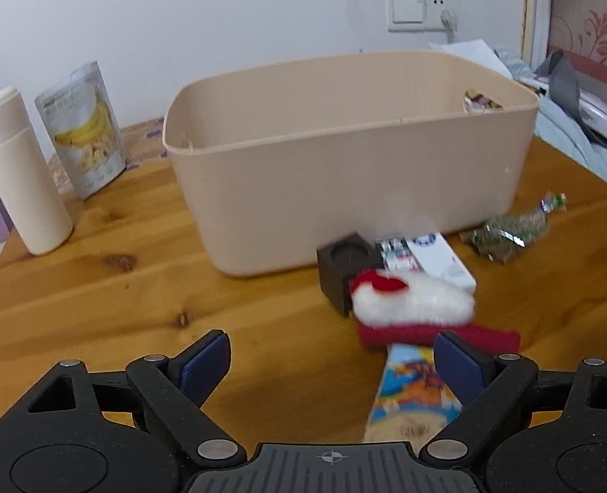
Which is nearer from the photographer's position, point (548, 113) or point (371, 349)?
point (371, 349)

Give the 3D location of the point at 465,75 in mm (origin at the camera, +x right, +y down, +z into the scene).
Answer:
(168, -180, 356)

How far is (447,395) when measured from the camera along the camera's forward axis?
185mm

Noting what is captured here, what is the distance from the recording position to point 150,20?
1.758ft

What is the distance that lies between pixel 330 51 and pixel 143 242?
521 mm

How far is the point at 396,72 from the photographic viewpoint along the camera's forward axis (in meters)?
0.396

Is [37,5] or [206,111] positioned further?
[37,5]

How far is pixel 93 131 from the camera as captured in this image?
43.0 centimetres

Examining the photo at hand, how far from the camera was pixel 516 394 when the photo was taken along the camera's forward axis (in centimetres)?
7.4

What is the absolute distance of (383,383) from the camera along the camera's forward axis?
0.655ft

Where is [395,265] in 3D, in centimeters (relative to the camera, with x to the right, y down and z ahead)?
(6.4, 1.3, 26.4)

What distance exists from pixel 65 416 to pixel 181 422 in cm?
2.6

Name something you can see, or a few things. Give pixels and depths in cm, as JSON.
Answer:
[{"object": "beige plastic bin", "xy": [350, 168], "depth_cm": 23.8}, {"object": "white box", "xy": [438, 258], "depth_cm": 27.7}, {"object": "banana snack bag", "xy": [84, 126], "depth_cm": 41.8}, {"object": "round wooden table", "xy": [89, 298], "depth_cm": 30.4}, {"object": "colourful packet", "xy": [406, 396], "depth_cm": 18.9}, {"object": "white bottle", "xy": [18, 173], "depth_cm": 30.3}]

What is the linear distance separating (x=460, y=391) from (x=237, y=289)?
0.213m

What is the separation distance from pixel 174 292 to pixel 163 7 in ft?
1.670

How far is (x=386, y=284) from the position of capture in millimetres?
211

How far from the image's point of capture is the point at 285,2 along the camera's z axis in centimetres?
58.9
